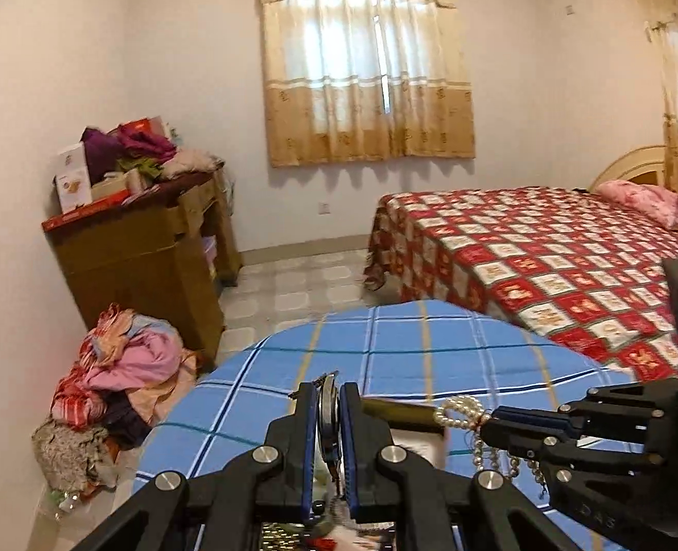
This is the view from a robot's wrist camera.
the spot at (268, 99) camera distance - 6 ft
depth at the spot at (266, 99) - 6 ft
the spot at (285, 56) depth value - 6 ft
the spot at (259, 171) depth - 7 ft
